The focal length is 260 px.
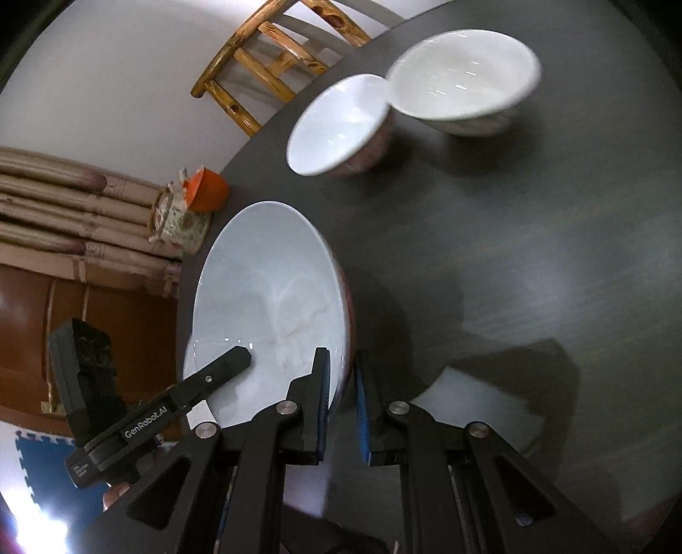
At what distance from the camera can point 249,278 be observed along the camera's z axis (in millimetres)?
179

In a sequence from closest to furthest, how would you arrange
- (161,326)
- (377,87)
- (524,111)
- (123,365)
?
1. (524,111)
2. (377,87)
3. (123,365)
4. (161,326)

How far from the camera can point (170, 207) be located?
0.416 metres

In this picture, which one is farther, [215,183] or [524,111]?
[215,183]

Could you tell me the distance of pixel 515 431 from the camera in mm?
109

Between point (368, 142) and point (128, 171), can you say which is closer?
point (368, 142)

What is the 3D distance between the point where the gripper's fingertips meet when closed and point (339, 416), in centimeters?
8.8

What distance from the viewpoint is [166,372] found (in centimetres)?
87.6

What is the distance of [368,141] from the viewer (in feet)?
0.515

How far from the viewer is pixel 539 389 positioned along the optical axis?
0.350 feet

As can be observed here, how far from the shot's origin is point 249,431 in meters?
0.064

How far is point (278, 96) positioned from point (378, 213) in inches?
17.28

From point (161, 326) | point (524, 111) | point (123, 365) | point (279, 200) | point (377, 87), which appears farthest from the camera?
point (161, 326)

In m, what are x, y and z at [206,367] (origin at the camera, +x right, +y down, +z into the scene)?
(-0.093, 0.056, 0.170)

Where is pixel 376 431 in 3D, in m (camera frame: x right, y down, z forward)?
(0.011, 0.040, 0.068)

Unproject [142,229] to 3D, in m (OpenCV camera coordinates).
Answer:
(-0.672, -0.205, 0.731)

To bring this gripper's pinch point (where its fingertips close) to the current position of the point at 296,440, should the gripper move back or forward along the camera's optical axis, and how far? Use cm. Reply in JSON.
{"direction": "back", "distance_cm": 6.3}

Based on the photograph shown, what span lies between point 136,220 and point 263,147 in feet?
2.204

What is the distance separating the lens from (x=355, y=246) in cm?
21.3

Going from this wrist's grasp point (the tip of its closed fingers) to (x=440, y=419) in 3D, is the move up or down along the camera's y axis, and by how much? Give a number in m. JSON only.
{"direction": "down", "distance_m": 0.043}

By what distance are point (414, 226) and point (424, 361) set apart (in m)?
0.091

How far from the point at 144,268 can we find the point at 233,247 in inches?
31.81

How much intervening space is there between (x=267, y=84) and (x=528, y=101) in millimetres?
490

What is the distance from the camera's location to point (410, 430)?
0.065 metres

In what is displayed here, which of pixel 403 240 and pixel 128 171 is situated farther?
pixel 128 171

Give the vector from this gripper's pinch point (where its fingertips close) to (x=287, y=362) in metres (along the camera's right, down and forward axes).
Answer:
(-0.035, 0.013, 0.047)

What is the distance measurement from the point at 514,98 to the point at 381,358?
18.2 centimetres
